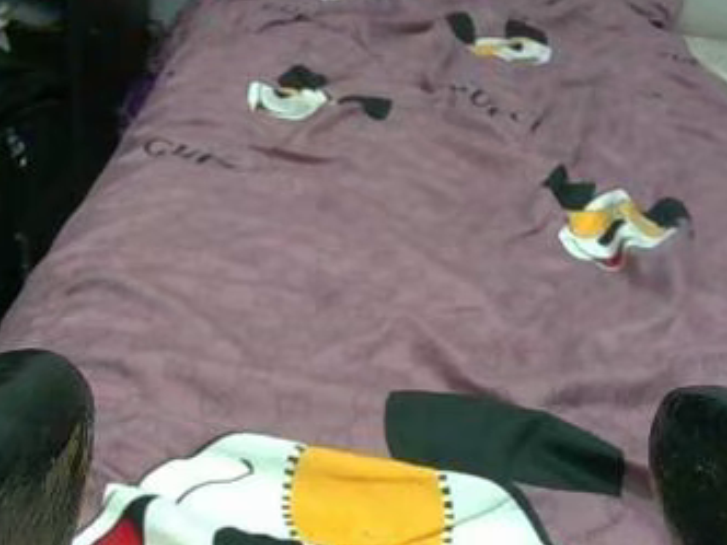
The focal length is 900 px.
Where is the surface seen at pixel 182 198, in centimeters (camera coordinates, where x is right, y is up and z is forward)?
(-12.4, 5.1, 61.3)

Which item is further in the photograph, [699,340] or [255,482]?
[699,340]

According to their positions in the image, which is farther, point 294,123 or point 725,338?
point 294,123

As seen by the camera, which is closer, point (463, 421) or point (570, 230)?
point (463, 421)

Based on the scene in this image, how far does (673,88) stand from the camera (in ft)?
3.18

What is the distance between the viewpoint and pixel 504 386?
0.44 metres

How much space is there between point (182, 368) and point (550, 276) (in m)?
0.25

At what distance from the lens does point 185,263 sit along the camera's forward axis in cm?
52.7

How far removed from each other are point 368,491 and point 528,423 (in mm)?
89

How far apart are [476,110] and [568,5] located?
18.23 inches

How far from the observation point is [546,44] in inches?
41.91

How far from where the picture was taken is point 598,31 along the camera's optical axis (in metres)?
1.15

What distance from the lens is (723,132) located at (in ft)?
2.75

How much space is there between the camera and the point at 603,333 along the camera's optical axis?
0.50 meters

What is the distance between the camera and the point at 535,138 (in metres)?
0.79

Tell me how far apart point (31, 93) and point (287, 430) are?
734 mm

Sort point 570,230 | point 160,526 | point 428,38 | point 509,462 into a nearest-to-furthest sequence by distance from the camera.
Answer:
point 160,526
point 509,462
point 570,230
point 428,38

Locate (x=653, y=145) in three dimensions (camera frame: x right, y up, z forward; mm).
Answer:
(249, 109, 801)

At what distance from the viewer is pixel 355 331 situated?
0.48 m

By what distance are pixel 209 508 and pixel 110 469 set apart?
0.05 m

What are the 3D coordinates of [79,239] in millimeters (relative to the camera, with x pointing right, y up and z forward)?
(-179, 21, 560)

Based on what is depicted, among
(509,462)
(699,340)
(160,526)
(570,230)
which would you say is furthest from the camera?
(570,230)

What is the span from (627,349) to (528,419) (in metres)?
0.10
